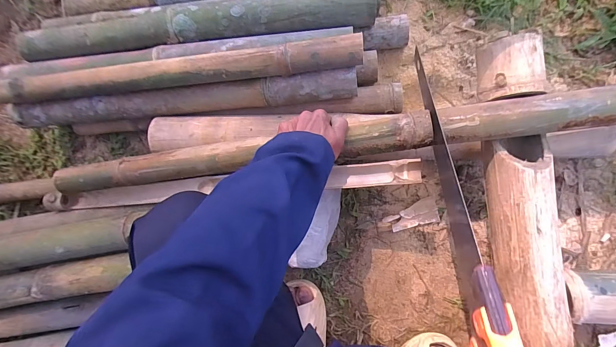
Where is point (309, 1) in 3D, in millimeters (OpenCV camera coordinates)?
(4, -292, 521)

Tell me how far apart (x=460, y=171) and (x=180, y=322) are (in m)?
0.558

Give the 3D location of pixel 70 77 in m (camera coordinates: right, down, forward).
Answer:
(-0.402, -0.163, 0.525)

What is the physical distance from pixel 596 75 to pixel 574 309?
1.457 ft

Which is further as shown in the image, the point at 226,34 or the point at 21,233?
the point at 21,233

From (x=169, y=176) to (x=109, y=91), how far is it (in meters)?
0.184

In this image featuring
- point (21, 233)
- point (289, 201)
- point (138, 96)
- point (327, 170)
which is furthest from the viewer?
point (21, 233)

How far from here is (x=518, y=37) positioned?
431 mm

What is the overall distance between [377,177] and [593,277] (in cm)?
37.8

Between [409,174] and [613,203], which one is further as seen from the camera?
[613,203]

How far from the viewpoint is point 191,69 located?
51.1 centimetres

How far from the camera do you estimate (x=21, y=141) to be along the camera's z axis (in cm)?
69.2

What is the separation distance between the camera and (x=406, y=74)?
23.58 inches

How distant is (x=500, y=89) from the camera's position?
17.44 inches

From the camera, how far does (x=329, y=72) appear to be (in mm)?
516

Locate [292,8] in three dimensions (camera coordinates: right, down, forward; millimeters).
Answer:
(-26, -283, 530)

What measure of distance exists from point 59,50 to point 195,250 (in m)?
0.563

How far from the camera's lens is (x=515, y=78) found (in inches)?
16.98

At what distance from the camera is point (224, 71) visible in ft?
1.675

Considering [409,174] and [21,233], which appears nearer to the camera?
[409,174]

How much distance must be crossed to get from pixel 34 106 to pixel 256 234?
561mm

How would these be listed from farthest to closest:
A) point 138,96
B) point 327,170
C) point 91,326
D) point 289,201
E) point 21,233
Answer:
1. point 21,233
2. point 138,96
3. point 327,170
4. point 289,201
5. point 91,326

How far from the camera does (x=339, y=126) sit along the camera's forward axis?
45.7 centimetres
